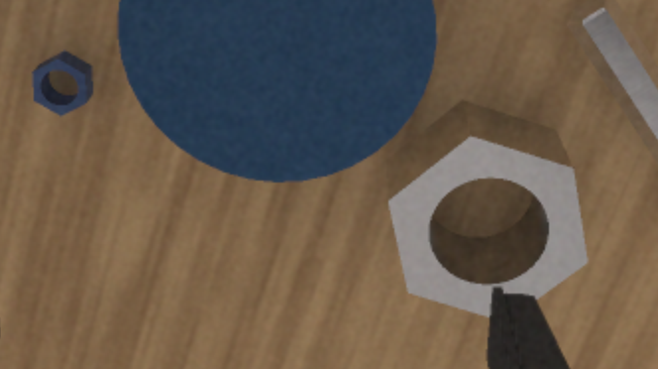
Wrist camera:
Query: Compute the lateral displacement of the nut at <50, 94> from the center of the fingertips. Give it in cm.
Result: 4.7 centimeters left
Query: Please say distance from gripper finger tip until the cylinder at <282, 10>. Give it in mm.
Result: 46 millimeters
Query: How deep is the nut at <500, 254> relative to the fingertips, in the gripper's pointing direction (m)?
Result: 0.087 meters
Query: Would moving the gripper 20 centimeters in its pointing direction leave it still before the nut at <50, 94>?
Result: nope
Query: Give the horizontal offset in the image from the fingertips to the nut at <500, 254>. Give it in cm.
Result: 3.7 centimeters right
